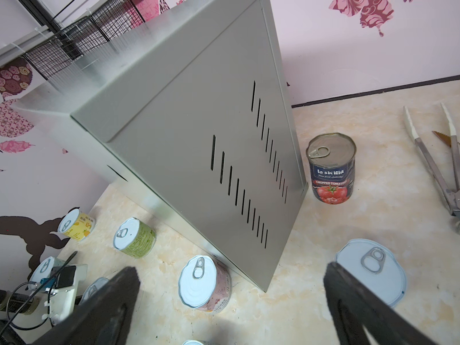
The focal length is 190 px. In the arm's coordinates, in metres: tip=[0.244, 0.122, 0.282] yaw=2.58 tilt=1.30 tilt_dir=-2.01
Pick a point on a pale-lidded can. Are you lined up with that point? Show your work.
Pale-lidded can: pixel (135, 235)
Going straight down, the gripper lands at: (305, 341)
Gap right in the image ≈ -0.320 m
Gap up in the image ≈ 0.182 m
Image right, in the arm's axes = (cos(yaw), sin(yaw)) = (cos(2.58), sin(2.58)) = (-0.846, 0.533)
Image up, in the arm's axes = (-sin(yaw), cos(yaw)) = (-0.533, -0.846)
Move = gap right × image right + gap up × image up = -0.320 × (-0.846, 0.533) + 0.182 × (-0.533, -0.846) = (0.174, -0.325) m
Goal = tip + move = (0.244, 0.122) + (0.174, -0.325) = (0.418, -0.203) m
Length of the move = √(0.174² + (-0.325)²) = 0.369 m
Lined up (within 0.02 m)? 0.369 ≥ 0.02, so no
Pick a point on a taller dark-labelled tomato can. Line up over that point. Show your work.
Taller dark-labelled tomato can: pixel (331, 150)
Going straight down, the gripper lands at: (305, 341)
Gap right in the image ≈ 0.116 m
Gap up in the image ≈ 0.210 m
Image right, in the arm's axes = (cos(yaw), sin(yaw)) = (cos(2.58), sin(2.58)) = (-0.846, 0.533)
Image up, in the arm's axes = (-sin(yaw), cos(yaw)) = (-0.533, -0.846)
Move = gap right × image right + gap up × image up = 0.116 × (-0.846, 0.533) + 0.210 × (-0.533, -0.846) = (-0.210, -0.116) m
Goal = tip + move = (0.244, 0.122) + (-0.210, -0.116) = (0.034, 0.006) m
Length of the move = √((-0.210)² + (-0.116)²) = 0.240 m
Lined up already (within 0.02 m)? 0.240 ≥ 0.02, so no
